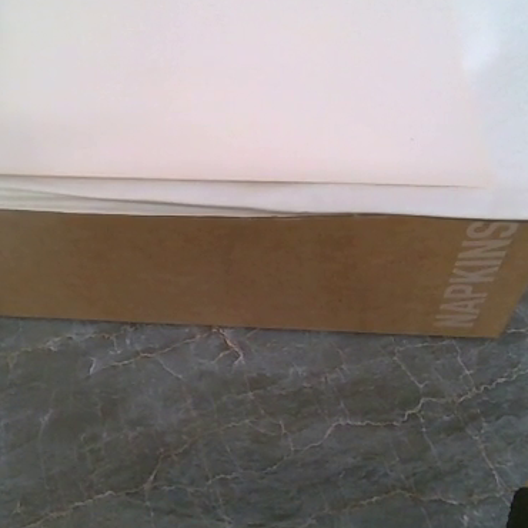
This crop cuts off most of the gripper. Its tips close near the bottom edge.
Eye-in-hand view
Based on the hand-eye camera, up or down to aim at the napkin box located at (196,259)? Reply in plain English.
Head up to aim at the napkin box.

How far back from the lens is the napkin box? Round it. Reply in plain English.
The camera is 16cm from the napkin box.

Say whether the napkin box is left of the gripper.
Yes.

